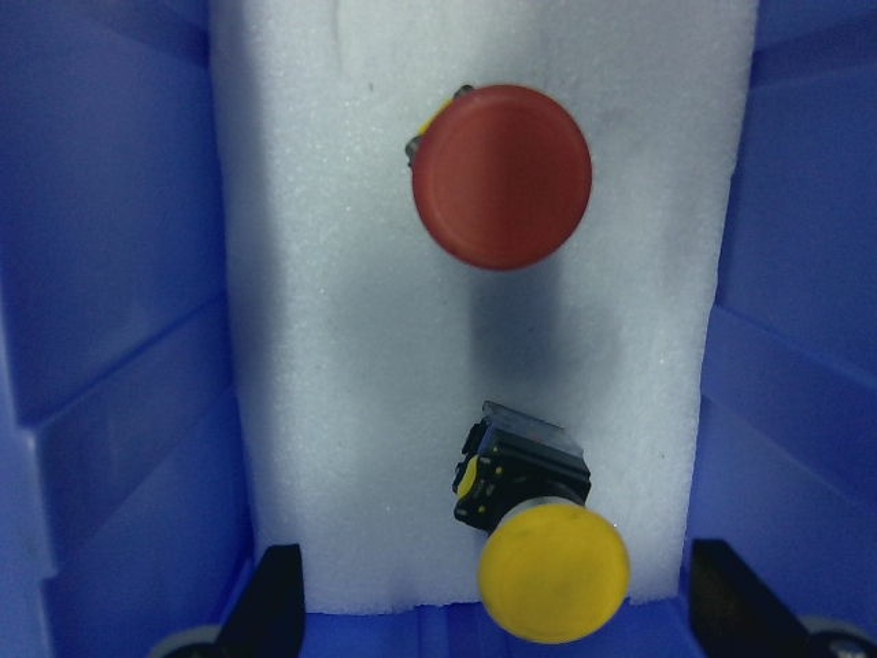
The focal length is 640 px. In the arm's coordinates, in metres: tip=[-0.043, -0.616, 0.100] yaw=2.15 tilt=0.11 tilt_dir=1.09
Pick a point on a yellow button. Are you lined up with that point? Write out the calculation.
Yellow button: pixel (552, 570)
Spot straight below the gripper: (491, 559)
Error right in the image ≈ 0.014 m
Error up in the image ≈ 0.000 m
Image right, in the arm's axes = (cos(yaw), sin(yaw)) = (cos(2.15), sin(2.15)) = (-0.547, 0.837)
Image up, in the arm's axes = (-sin(yaw), cos(yaw)) = (-0.837, -0.547)
Move = error right · image right + error up · image up = 0.014 · (-0.547, 0.837) + 0.000 · (-0.837, -0.547) = (-0.008, 0.012) m
Target = tip + move = (-0.043, -0.616) + (-0.008, 0.012) = (-0.051, -0.604) m
Length of the move = √((-0.008)² + 0.012²) = 0.014 m
Lined up (within 0.02 m)? 0.014 < 0.02, so yes
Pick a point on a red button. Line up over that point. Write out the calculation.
Red button: pixel (503, 176)
Spot straight below the gripper: (491, 559)
Error right in the image ≈ 0.002 m
Error up in the image ≈ 0.094 m
Image right, in the arm's axes = (cos(yaw), sin(yaw)) = (cos(2.15), sin(2.15)) = (-0.547, 0.837)
Image up, in the arm's axes = (-sin(yaw), cos(yaw)) = (-0.837, -0.547)
Move = error right · image right + error up · image up = 0.002 · (-0.547, 0.837) + 0.094 · (-0.837, -0.547) = (-0.080, -0.050) m
Target = tip + move = (-0.043, -0.616) + (-0.080, -0.050) = (-0.123, -0.666) m
Length of the move = √((-0.080)² + (-0.050)²) = 0.094 m
Already lined up (within 0.02 m)? 0.094 ≥ 0.02, so no
